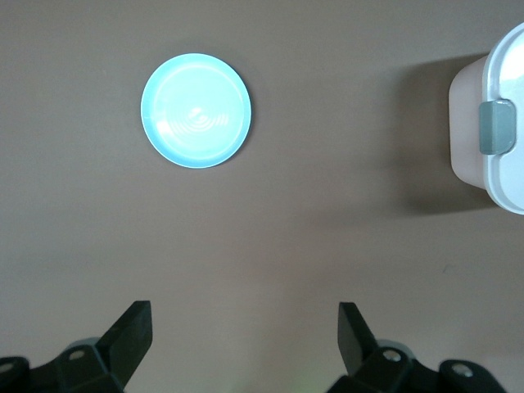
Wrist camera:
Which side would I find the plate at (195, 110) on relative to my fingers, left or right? Left
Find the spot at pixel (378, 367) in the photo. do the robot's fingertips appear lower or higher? Higher
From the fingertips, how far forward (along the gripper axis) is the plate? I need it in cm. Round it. 39 cm
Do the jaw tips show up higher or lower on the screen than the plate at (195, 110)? Lower
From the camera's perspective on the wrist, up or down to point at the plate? Up
